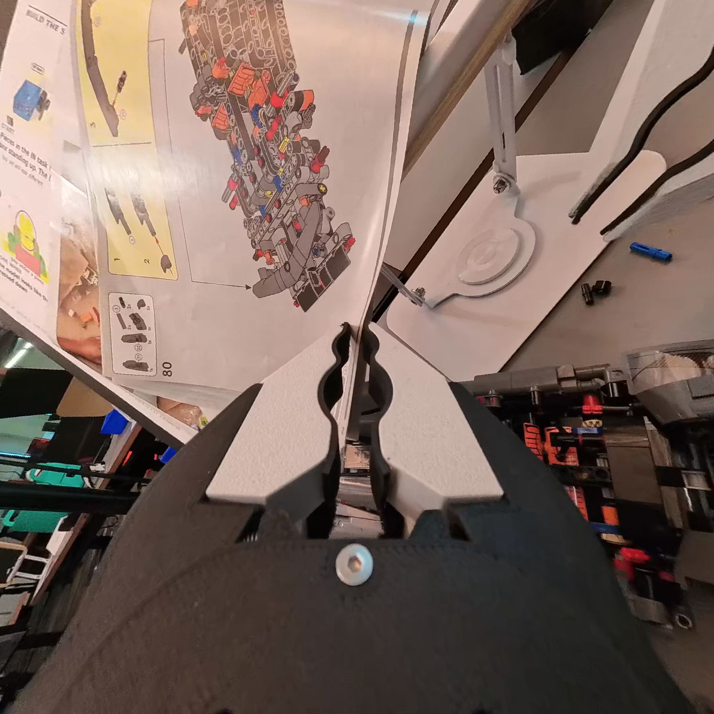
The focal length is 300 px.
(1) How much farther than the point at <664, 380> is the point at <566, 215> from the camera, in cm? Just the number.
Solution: 11.3
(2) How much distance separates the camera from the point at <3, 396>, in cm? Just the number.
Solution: 131.1
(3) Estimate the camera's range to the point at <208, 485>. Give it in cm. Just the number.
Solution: 6.5
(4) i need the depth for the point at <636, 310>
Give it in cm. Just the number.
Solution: 19.7
